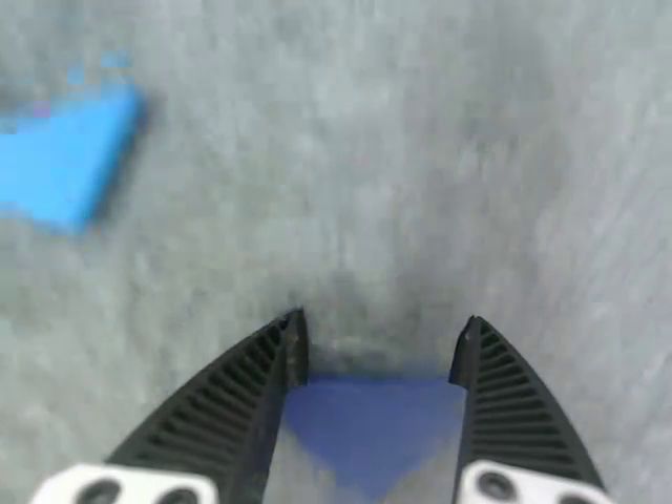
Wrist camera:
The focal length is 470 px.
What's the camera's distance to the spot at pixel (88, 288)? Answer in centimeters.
about 11.0 centimeters
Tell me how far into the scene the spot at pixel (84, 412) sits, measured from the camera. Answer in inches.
about 4.4 inches
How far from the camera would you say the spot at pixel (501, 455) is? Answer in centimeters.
about 8.2 centimeters
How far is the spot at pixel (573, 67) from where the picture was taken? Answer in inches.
about 5.8 inches
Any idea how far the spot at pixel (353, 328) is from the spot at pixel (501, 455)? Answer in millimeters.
about 58 millimeters
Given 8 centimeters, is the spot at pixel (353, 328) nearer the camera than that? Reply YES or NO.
NO
